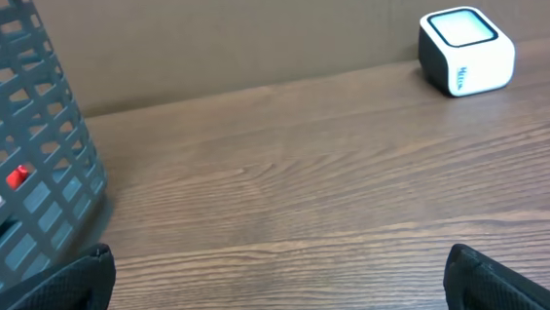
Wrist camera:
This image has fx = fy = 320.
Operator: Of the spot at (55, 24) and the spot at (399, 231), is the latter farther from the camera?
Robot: no
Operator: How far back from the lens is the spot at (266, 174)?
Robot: 38.3 cm
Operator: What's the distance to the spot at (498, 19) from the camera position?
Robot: 53.5 cm
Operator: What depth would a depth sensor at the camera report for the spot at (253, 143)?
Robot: 44.4 cm
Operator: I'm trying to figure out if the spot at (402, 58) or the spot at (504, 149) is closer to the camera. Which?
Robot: the spot at (504, 149)
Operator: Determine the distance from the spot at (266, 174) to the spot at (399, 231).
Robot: 16.5 cm
